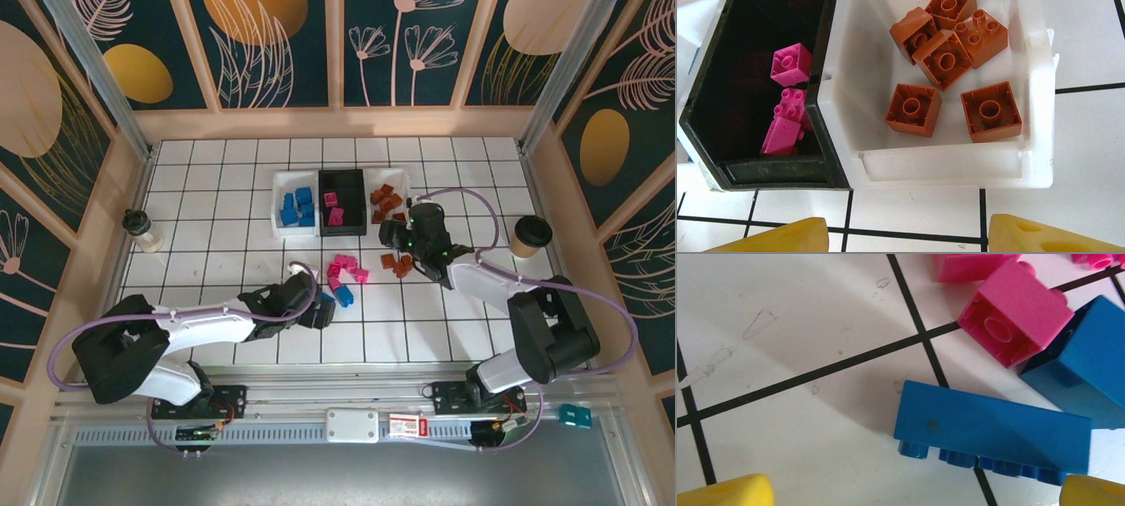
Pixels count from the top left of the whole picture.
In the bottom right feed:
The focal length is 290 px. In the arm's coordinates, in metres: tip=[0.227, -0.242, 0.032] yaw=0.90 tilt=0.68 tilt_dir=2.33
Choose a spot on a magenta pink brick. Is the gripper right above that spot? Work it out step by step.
Magenta pink brick: pixel (1013, 314)
Going straight down, the gripper lands at: (908, 480)
Gap right in the picture ≈ 0.033 m
Gap up in the picture ≈ 0.057 m
Picture right, in the arm's axes = (cos(yaw), sin(yaw)) = (cos(0.90), sin(0.90)) = (0.622, 0.783)
Picture up, in the arm's axes = (-sin(yaw), cos(yaw)) = (-0.783, 0.622)
Move = gap right × picture right + gap up × picture up = 0.033 × (0.622, 0.783) + 0.057 × (-0.783, 0.622) = (-0.024, 0.061) m
Goal = tip + move = (0.227, -0.242) + (-0.024, 0.061) = (0.203, -0.181) m
Length of the move = √((-0.024)² + 0.061²) = 0.066 m
Lined up (within 0.02 m)? 0.066 ≥ 0.02, so no
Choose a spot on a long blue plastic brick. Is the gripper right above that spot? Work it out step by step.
Long blue plastic brick: pixel (994, 435)
Going straight down, the gripper lands at: (908, 480)
Gap right in the picture ≈ 0.024 m
Gap up in the picture ≈ 0.016 m
Picture right, in the arm's axes = (cos(yaw), sin(yaw)) = (cos(0.90), sin(0.90)) = (0.622, 0.783)
Picture up, in the arm's axes = (-sin(yaw), cos(yaw)) = (-0.783, 0.622)
Move = gap right × picture right + gap up × picture up = 0.024 × (0.622, 0.783) + 0.016 × (-0.783, 0.622) = (0.002, 0.029) m
Goal = tip + move = (0.227, -0.242) + (0.002, 0.029) = (0.229, -0.213) m
Length of the move = √(0.002² + 0.029²) = 0.029 m
Lined up (within 0.02 m)? 0.029 ≥ 0.02, so no
